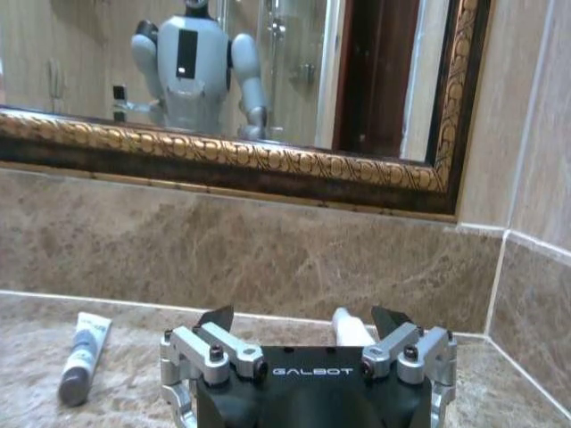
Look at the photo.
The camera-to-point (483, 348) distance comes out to 15.9 in.
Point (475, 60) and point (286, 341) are 14.3 in apart.
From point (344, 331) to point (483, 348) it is 8.6 in.
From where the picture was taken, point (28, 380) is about 10.6 in away.
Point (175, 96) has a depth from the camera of 45.1 in.
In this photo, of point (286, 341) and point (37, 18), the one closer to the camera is point (286, 341).
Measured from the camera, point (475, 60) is 14.5 in away.
